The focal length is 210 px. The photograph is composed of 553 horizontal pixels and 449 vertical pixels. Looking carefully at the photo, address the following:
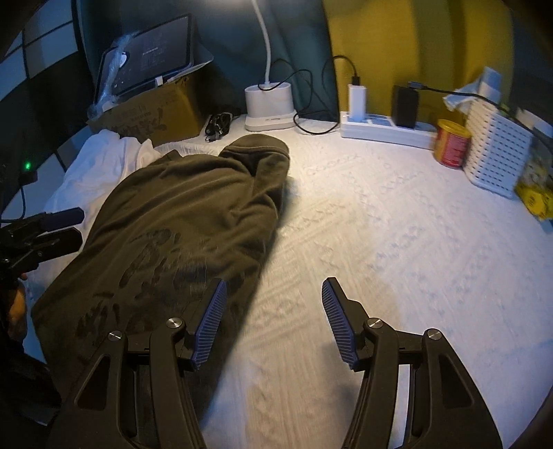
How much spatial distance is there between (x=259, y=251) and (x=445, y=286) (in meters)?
0.161

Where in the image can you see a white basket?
(497, 152)

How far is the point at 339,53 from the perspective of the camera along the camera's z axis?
0.262 metres

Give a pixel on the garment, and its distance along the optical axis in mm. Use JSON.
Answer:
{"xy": [189, 207], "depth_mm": 197}

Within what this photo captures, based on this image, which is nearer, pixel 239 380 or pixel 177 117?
pixel 239 380

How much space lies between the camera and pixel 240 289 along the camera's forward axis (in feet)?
0.473

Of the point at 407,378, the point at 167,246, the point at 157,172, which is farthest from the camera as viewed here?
the point at 157,172

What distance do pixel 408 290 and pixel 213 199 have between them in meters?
0.192

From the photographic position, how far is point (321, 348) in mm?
122

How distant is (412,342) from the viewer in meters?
0.065

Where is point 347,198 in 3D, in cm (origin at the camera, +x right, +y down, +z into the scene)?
(7.8, -2.9, 21.7)

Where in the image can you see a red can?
(451, 143)

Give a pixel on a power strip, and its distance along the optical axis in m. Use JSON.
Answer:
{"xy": [380, 127], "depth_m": 0.282}

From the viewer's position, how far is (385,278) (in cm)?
14.8

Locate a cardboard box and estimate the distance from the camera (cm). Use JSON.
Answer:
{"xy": [166, 110], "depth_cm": 33.3}

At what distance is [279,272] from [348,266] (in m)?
0.057

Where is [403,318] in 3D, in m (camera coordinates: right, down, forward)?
(0.093, 0.068, 0.123)

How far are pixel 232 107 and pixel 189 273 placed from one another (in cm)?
42.6

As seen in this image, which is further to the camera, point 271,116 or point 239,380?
point 271,116

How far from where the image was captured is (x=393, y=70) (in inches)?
9.40

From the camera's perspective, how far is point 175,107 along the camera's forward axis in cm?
33.2

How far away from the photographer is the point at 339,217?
200mm
